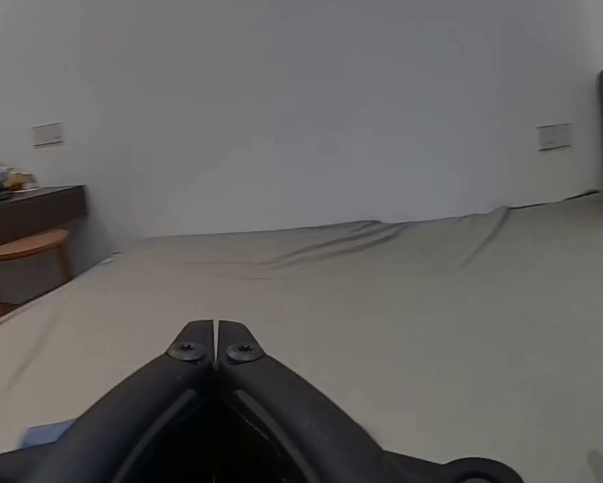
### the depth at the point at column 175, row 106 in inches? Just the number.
54.6

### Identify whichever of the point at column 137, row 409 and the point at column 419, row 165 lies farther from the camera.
point at column 419, row 165

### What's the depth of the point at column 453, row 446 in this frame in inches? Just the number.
16.6

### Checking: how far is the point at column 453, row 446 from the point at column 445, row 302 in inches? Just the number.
16.1

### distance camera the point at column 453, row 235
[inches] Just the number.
48.8

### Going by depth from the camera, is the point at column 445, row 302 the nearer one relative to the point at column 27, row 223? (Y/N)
Y

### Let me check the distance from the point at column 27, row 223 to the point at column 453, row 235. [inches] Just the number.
57.9

